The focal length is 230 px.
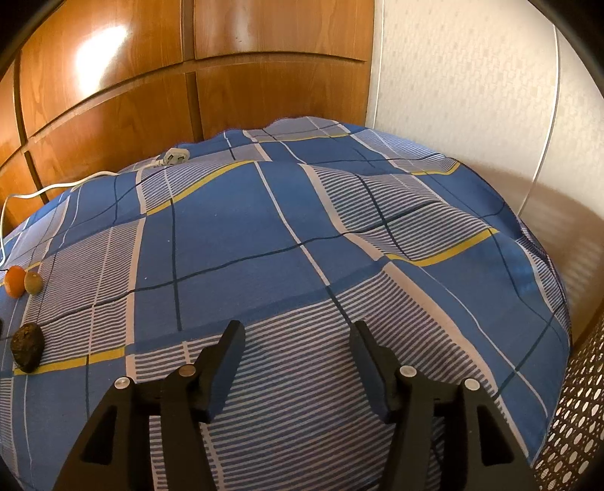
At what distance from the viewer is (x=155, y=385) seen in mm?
67

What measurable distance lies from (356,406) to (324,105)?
1.699ft

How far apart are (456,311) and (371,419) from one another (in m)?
0.07

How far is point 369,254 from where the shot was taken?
0.15 m

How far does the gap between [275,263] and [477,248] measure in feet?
0.55

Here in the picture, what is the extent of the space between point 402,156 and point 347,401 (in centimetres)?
35.4

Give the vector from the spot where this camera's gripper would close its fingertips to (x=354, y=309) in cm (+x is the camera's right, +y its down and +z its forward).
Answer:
(3.2, -1.0, 0.1)

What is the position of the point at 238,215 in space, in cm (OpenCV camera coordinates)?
(-5.0, -4.1, 19.3)

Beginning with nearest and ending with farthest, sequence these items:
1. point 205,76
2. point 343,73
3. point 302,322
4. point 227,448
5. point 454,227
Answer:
point 227,448
point 302,322
point 454,227
point 205,76
point 343,73

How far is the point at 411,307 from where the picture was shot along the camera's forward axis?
0.11 metres

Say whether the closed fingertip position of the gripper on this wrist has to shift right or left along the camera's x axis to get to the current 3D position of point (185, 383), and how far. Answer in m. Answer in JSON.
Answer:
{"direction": "left", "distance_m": 0.039}

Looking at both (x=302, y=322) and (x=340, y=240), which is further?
(x=340, y=240)

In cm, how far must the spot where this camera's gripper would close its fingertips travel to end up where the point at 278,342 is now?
1.7

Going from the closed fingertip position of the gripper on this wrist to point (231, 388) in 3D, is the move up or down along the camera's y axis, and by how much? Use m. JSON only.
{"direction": "down", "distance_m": 0.024}

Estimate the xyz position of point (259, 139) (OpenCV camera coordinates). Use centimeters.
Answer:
(-6.2, -20.5, 33.9)

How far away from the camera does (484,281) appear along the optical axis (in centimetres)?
13.7

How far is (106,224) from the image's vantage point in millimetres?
192

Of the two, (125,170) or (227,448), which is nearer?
(227,448)

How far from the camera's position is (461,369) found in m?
0.08

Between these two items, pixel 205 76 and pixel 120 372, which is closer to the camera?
pixel 120 372

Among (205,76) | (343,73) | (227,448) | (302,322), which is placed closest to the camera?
(227,448)

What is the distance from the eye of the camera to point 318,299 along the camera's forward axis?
137 mm

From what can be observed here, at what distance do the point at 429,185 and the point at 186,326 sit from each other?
304 mm

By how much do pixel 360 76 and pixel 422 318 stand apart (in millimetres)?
535

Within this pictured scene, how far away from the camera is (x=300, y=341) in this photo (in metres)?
0.12

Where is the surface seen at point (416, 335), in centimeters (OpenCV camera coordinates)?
(6.1, 3.6, 10.3)

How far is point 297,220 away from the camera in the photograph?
190 millimetres
